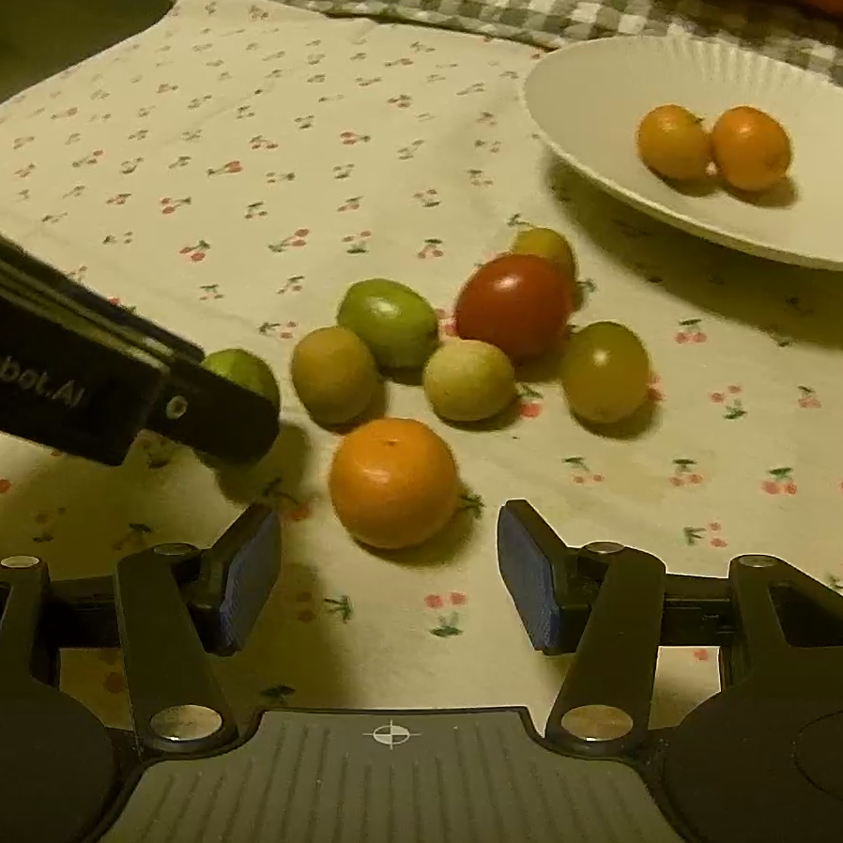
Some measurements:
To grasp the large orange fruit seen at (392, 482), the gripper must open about 1.3 inches.
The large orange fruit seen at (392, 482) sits 6.8 inches from the camera.
